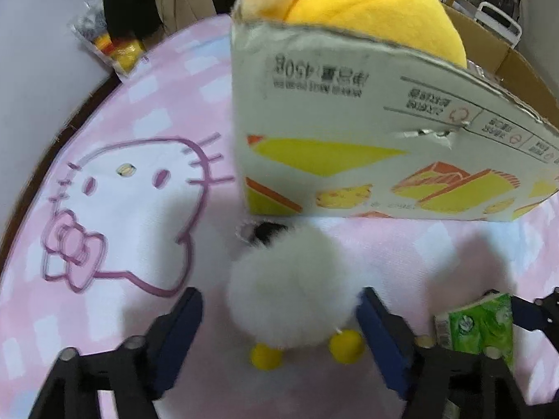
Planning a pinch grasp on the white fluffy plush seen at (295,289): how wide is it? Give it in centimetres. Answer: 5.4 cm
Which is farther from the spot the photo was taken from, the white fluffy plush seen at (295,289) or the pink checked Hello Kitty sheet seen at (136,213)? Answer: the pink checked Hello Kitty sheet
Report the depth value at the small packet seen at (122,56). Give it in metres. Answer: 0.625 m
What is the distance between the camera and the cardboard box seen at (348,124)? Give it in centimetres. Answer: 7.6 cm
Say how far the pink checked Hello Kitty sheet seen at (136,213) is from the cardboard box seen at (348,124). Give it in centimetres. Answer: 14.4 cm
